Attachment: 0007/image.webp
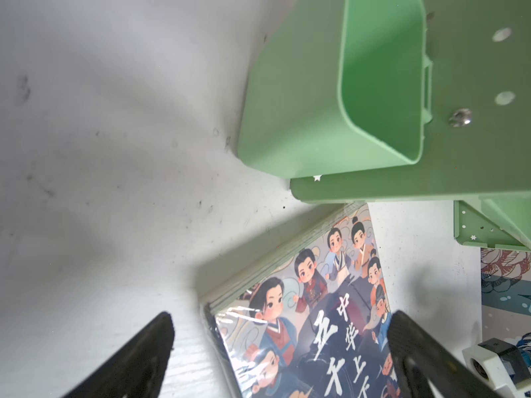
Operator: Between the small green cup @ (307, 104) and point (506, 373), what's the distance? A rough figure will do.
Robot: 35 cm
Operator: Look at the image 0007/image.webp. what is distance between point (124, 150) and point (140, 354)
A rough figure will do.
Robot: 10 cm
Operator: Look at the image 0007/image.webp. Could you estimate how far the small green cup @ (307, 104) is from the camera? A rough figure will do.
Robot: 9 cm
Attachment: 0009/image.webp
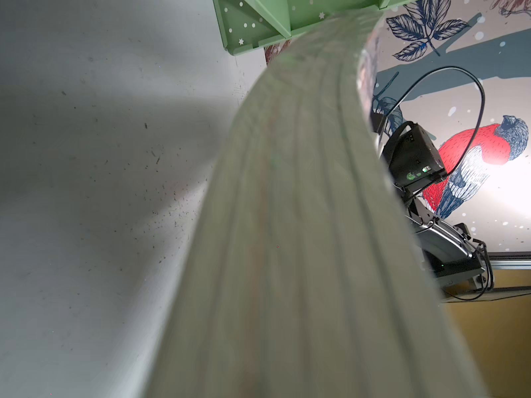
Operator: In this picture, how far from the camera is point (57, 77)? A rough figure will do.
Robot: 17 cm
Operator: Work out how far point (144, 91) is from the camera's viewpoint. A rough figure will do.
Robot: 24 cm
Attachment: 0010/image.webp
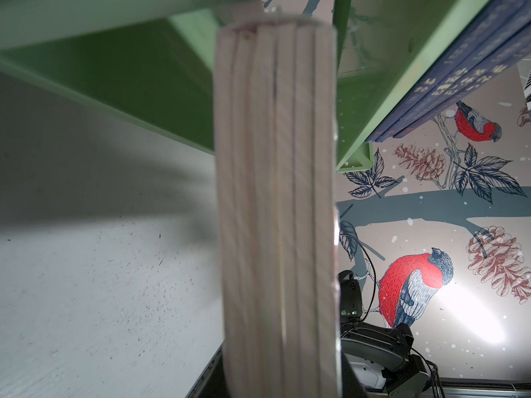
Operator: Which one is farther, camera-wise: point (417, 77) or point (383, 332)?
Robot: Point (383, 332)
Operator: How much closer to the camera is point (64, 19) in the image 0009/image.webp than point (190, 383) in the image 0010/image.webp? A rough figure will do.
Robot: 20 cm
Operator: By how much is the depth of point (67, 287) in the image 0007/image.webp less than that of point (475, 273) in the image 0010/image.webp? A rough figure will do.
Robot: 57 cm
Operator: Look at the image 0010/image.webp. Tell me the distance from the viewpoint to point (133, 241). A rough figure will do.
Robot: 29 cm
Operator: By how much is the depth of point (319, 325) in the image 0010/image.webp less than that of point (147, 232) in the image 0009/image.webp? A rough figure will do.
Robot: 18 cm
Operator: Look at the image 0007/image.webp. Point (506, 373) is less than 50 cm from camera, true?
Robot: Yes
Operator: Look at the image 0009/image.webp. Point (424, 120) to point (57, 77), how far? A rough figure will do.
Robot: 75 cm
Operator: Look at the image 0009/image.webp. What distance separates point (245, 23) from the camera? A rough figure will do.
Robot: 39 cm
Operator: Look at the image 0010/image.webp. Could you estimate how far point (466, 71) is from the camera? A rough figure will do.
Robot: 9 cm
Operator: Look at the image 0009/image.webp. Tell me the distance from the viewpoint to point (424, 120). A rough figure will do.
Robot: 60 cm
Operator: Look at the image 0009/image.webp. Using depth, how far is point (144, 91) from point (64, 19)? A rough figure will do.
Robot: 7 cm
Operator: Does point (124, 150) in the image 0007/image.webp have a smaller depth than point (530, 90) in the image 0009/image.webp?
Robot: Yes
